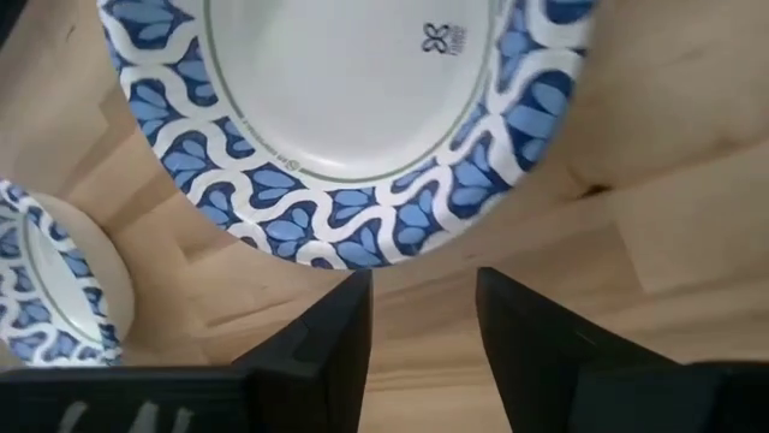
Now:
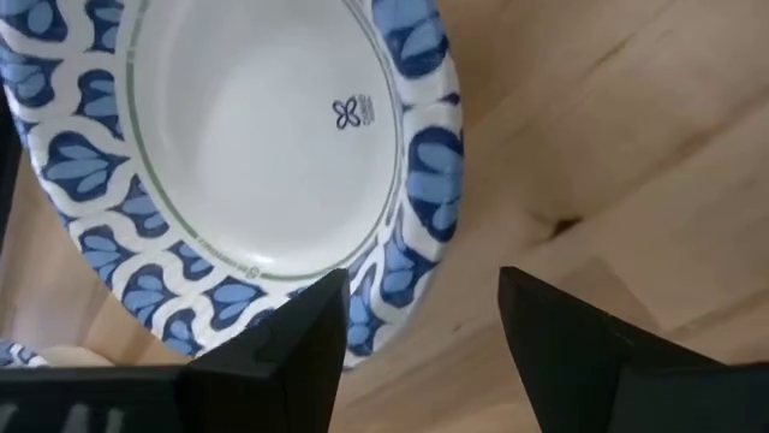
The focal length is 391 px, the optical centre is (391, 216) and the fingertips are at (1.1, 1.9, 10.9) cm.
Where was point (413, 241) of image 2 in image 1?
[500, 165]
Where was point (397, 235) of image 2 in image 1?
[477, 157]
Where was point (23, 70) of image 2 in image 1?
out of view
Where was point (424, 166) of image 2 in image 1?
[535, 103]
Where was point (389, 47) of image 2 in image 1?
out of view
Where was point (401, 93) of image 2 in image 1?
[534, 33]
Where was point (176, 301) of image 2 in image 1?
[217, 172]
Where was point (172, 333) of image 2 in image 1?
[211, 201]
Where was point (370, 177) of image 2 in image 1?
[439, 105]
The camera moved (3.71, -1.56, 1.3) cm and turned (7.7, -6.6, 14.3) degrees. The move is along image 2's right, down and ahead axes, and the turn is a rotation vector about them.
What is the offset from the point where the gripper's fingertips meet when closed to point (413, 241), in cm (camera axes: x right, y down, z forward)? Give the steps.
Match in image 1: (500, 165)
Lens distortion: small
Corrected for the turn = (500, 165) rotated by (-7.7, 6.6, -14.3) degrees = (538, 185)
Disparity in x = 538 - 413 = 125 px
Pixels from centre = 538 - 391 = 147 px
Depth = (focal length * move right - pixels from centre * move ahead) / disparity = (391 * 3.71 - 147 * 1.3) / 125 = (1450.61 - 191.1) / 125 = 1259.51 / 125 = 10.1 cm
Right of the camera = (x - centre x) * depth / focal length = (413 - 391) * 10.1 / 391 = 0.6 cm
Down from the camera = (y - centre y) * depth / focal length = (241 - 216) * 10.1 / 391 = 0.6 cm
From the fingertips = (right, down, depth) - fingertips = (0.6, 0.6, 10.1) - (1.1, 1.9, 10.9) = (-0.5, -1.3, -0.8) cm
Between the fingers? maybe
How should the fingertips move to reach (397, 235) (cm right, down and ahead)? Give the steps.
Match in image 1: (477, 157)
Lens distortion: small
Corrected for the turn = (477, 157) rotated by (-7.7, 6.6, -14.3) degrees = (512, 183)
Disparity in x = 512 - 397 = 115 px
Pixels from centre = 512 - 391 = 121 px
Depth = (focal length * move right - pixels from centre * move ahead) / disparity = (391 * 3.71 - 121 * 1.3) / 115 = (1450.61 - 157.3) / 115 = 1293.31 / 115 = 11.2 cm
Right of the camera = (x - centre x) * depth / focal length = (397 - 391) * 11.2 / 391 = 0.2 cm
Down from the camera = (y - centre y) * depth / focal length = (235 - 216) * 11.2 / 391 = 0.5 cm
From the fingertips = (right, down, depth) - fingertips = (0.2, 0.5, 11.2) - (1.1, 1.9, 10.9) = (-0.9, -1.4, 0.3) cm
Between the fingers? maybe
